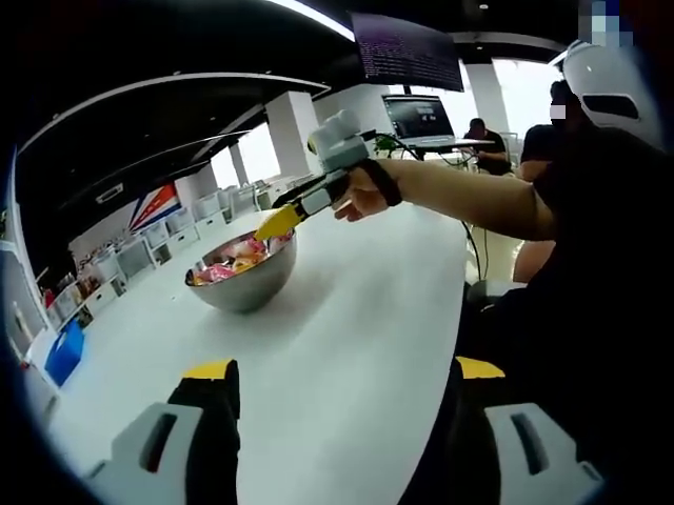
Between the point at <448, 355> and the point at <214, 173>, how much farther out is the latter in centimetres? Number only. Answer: 528.7
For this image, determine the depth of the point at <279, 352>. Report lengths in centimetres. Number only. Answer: 23.5
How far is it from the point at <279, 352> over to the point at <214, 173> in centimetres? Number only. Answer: 698.6
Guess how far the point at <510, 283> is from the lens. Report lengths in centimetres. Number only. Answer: 35.9
